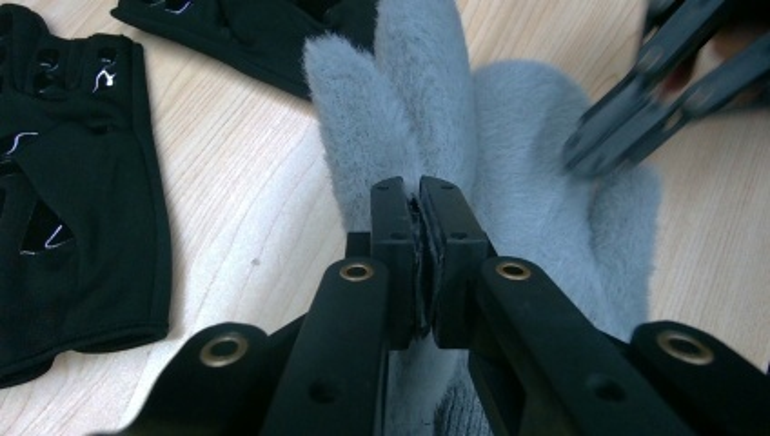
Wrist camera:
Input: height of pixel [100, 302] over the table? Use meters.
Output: 0.016
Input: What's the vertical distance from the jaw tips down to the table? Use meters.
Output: 0.088
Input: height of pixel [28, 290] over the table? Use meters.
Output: 0.016
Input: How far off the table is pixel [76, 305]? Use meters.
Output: 0.017
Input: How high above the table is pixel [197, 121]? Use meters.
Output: 0.000
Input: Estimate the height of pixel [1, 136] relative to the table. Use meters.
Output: 0.015
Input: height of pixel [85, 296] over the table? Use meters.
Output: 0.016
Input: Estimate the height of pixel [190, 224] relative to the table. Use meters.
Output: 0.000
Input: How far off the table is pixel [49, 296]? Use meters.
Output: 0.016
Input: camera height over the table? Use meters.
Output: 0.194
